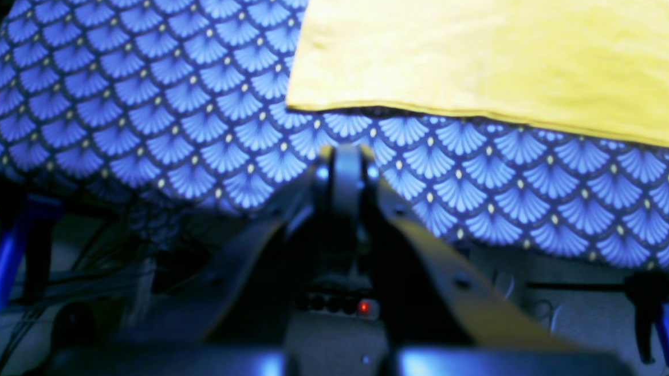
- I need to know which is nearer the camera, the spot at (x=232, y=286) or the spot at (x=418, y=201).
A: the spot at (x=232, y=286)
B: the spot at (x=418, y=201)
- A: the spot at (x=232, y=286)
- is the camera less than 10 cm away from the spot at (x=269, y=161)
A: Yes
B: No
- B: No
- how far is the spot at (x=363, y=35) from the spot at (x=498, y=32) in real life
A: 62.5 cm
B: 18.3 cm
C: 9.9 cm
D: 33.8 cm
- C: 9.9 cm
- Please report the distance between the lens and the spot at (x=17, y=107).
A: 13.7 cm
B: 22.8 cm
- B: 22.8 cm
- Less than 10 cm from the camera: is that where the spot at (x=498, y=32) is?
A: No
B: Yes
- A: No
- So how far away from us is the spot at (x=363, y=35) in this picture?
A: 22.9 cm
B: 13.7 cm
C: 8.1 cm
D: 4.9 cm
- A: 22.9 cm
